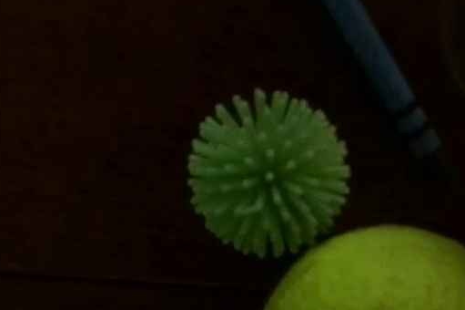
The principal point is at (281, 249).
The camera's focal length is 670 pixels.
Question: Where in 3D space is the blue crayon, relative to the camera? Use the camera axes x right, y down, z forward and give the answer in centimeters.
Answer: (2.1, -5.2, 17.0)

